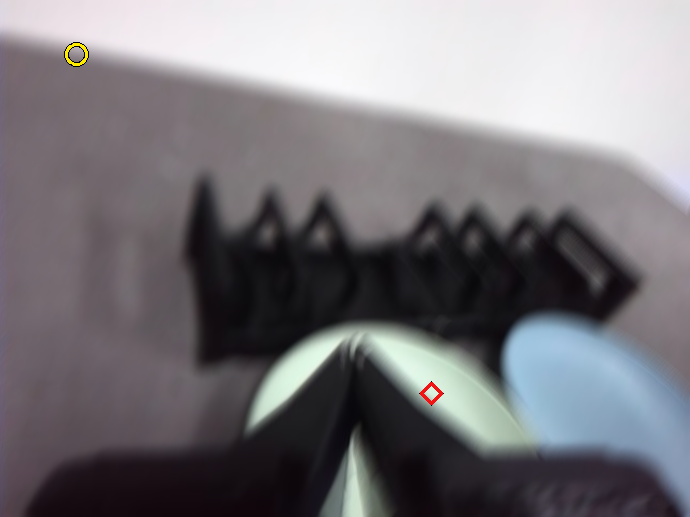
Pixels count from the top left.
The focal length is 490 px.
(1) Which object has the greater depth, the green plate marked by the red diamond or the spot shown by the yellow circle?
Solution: The spot shown by the yellow circle
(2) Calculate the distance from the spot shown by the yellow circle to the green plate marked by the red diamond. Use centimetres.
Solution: 57.4 cm
